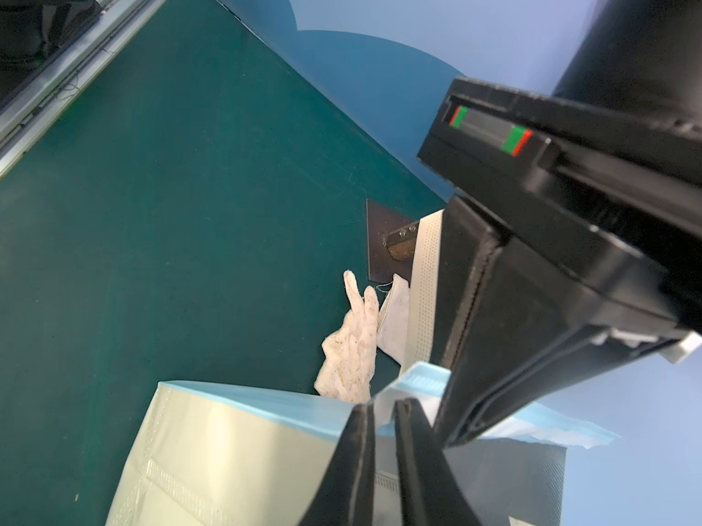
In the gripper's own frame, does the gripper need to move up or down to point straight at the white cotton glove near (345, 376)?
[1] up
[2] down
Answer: 2
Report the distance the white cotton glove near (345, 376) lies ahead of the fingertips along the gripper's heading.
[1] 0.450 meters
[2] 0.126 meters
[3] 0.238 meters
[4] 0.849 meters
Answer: 3
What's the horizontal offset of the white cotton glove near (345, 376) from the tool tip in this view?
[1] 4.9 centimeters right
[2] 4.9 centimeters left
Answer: 2
